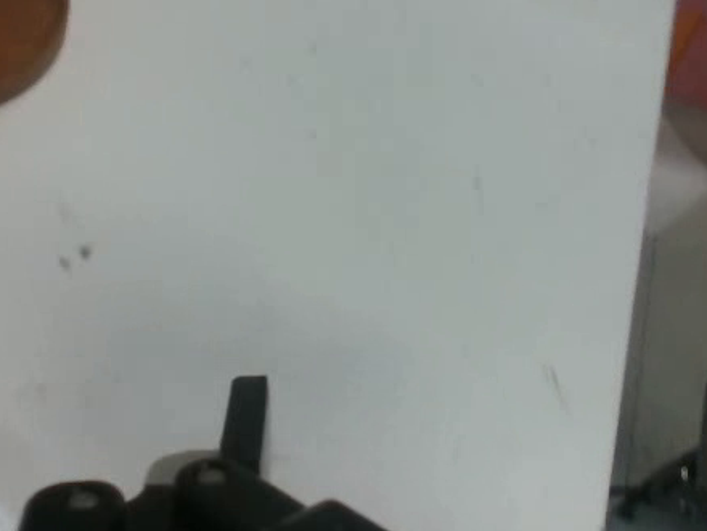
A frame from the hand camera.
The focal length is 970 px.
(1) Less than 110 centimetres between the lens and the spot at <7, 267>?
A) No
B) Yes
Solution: B
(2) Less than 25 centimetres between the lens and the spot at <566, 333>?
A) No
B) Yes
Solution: A
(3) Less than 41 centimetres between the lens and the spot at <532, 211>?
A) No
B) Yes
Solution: A
